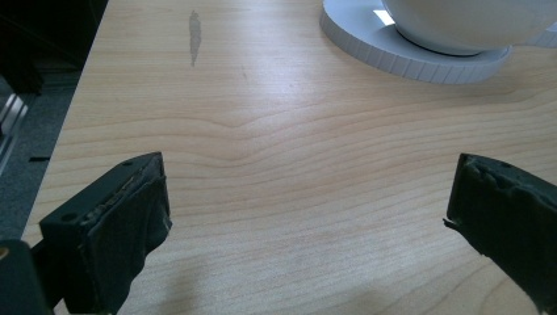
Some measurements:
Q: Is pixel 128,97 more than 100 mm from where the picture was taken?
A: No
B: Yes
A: B: Yes
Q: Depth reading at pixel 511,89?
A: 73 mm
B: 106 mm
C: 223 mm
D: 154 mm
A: C: 223 mm
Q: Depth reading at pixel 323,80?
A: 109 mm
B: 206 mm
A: B: 206 mm
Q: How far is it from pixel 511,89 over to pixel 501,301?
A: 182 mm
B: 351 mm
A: A: 182 mm
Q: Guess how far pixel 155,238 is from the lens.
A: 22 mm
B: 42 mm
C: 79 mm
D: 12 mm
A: C: 79 mm
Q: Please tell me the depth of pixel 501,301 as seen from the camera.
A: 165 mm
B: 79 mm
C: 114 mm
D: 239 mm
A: C: 114 mm
